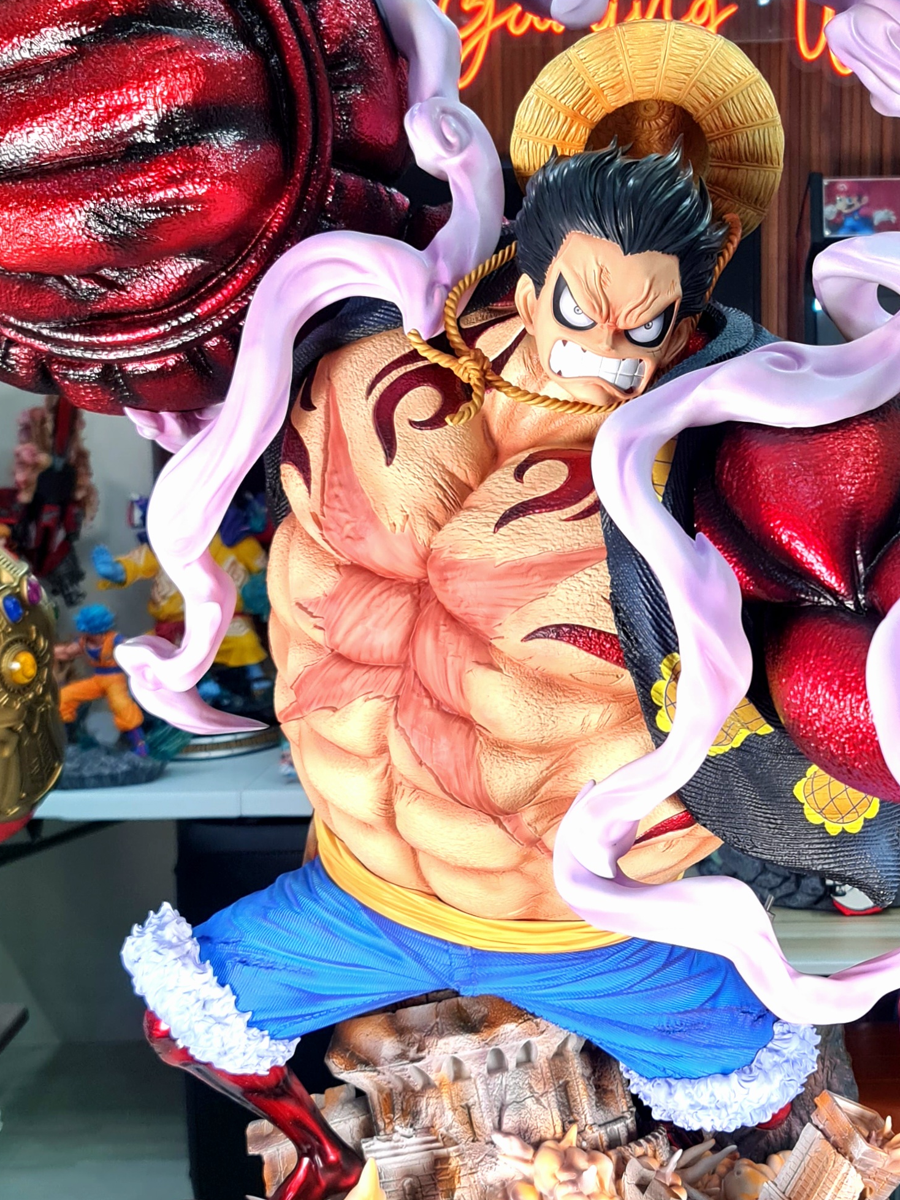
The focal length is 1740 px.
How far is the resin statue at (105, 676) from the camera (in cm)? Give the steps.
Edges: (87, 604), (130, 748)
True span ≈ 25.2 cm
Span in the image = √((130 - 87)² + (748 - 604)²) = 150 px
Depth = focal length · true span / span in the image = 1740 · 25.2 / 150 = 292.3 cm
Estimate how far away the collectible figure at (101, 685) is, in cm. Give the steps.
Edges: (89, 604), (133, 749)
True span ≈ 25.4 cm
Span in the image = √((133 - 89)² + (749 - 604)²) = 152 px
Depth = focal length · true span / span in the image = 1740 · 25.4 / 152 = 290.8 cm
